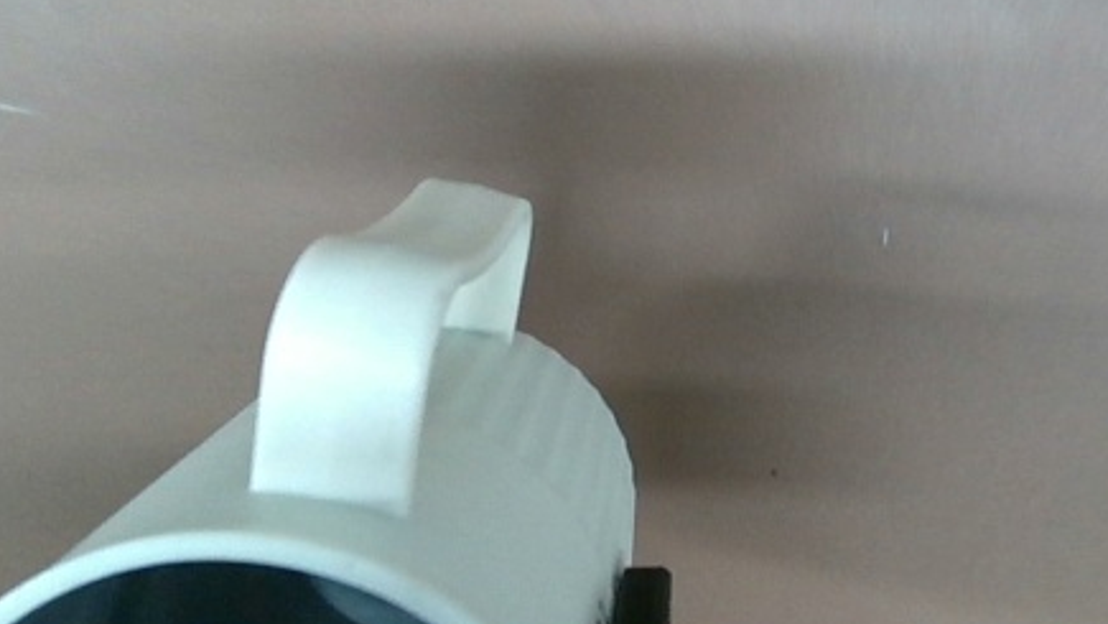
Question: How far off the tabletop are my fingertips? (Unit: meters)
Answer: 0.099

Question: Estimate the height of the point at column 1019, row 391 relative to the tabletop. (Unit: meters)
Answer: 0.000

